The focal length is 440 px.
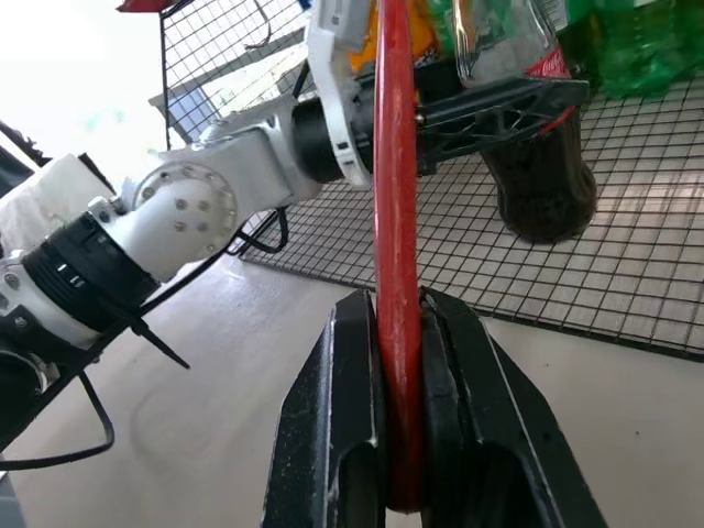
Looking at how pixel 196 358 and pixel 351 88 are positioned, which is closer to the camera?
pixel 351 88

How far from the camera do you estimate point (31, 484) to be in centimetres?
32.5

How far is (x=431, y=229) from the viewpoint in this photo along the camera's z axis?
1.055 feet

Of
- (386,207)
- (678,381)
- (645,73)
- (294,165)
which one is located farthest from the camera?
(645,73)

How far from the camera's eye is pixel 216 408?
0.970ft

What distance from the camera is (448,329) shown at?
0.242 ft

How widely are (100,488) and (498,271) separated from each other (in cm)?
30.1

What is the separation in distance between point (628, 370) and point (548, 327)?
4.1 centimetres

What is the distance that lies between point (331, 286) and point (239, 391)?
100 mm

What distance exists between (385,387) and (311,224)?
0.351 m

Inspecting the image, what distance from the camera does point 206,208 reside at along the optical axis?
0.216 meters

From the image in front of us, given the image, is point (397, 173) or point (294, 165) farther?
point (294, 165)

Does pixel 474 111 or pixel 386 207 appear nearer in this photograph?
pixel 386 207

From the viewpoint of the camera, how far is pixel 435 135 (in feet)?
0.616

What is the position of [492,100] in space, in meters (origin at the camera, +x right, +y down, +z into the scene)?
(0.059, -0.067, 0.178)

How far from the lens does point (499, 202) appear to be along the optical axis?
26.3cm

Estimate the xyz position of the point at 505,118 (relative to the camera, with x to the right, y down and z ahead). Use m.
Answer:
(0.067, -0.062, 0.184)

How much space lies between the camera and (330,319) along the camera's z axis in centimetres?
7.7

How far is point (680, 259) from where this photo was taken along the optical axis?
8.34 inches

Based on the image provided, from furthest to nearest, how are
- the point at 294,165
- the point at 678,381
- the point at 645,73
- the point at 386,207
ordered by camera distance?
the point at 645,73, the point at 294,165, the point at 678,381, the point at 386,207

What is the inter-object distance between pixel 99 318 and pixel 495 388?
214 mm

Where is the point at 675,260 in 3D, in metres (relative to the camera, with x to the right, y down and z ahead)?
(0.162, -0.001, 0.213)

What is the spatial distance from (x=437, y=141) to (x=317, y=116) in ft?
0.209
